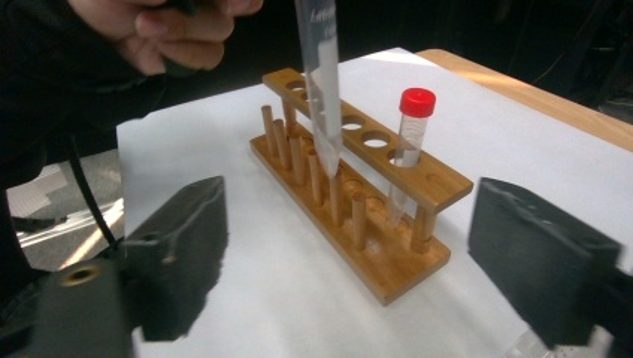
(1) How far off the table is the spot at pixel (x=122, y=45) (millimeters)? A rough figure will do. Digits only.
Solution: 161
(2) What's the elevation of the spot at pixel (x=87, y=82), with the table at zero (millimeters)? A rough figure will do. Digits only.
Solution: 136
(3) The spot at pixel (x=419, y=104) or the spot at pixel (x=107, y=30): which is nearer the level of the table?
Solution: spot at pixel (x=419, y=104)
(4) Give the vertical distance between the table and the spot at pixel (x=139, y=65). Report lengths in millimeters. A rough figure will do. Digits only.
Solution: 146
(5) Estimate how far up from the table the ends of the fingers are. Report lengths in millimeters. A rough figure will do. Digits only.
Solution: 148
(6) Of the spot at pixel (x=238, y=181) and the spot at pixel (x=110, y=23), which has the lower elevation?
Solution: spot at pixel (x=238, y=181)
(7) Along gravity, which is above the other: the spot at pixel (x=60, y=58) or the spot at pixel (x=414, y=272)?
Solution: spot at pixel (x=60, y=58)
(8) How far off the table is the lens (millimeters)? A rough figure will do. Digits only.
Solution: 227
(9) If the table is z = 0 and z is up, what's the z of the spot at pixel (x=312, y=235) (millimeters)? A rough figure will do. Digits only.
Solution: 0
